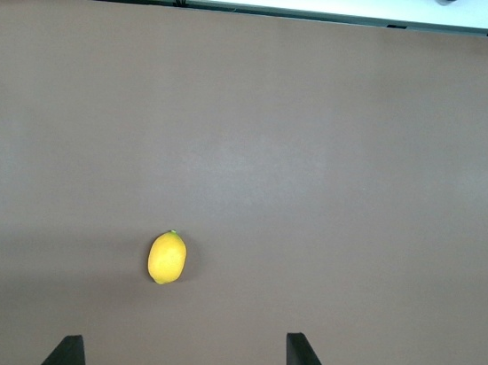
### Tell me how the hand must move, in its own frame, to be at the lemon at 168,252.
51 mm to the left, 48 mm down, 389 mm forward

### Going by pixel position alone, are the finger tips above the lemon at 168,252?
no

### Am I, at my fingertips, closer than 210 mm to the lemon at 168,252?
no

